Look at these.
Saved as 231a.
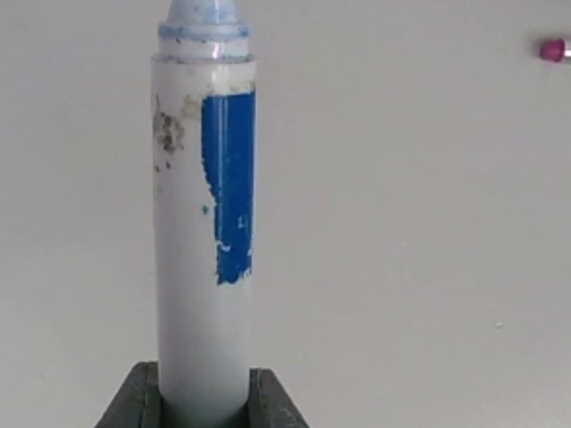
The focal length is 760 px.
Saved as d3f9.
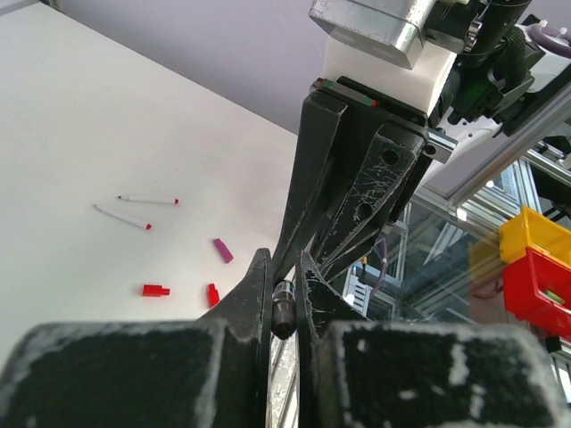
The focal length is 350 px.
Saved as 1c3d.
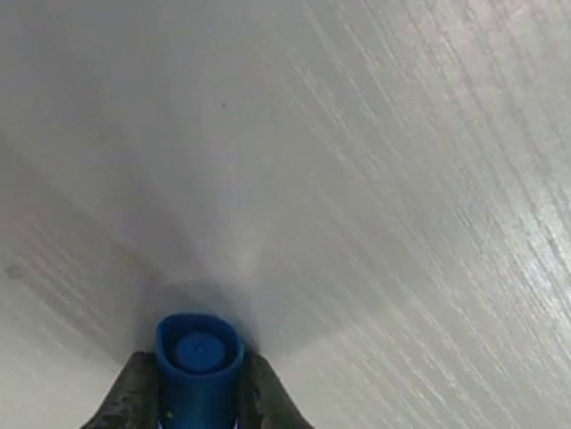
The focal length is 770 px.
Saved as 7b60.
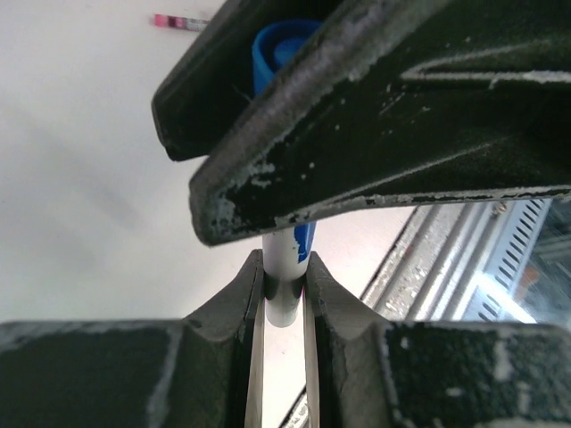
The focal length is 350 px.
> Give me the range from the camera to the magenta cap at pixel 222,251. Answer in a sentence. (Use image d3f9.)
The z-distance from the camera to the magenta cap at pixel 222,251 is 52.6 cm.
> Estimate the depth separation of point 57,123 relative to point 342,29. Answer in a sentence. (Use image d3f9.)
The camera's distance to point 57,123 is greater than its distance to point 342,29 by 42.6 cm.
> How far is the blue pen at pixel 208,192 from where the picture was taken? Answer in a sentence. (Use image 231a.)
The depth of the blue pen at pixel 208,192 is 10.8 cm.
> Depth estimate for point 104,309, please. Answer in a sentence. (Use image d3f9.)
Point 104,309 has a depth from the camera of 42.6 cm.
